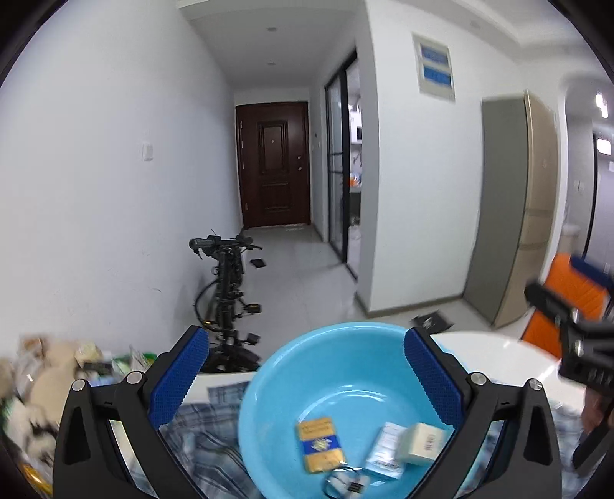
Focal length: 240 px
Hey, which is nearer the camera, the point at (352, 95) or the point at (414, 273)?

the point at (414, 273)

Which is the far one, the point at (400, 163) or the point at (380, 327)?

the point at (400, 163)

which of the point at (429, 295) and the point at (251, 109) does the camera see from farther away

the point at (251, 109)

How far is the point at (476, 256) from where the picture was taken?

1.59 metres

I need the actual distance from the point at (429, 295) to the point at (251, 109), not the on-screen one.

3.69 metres

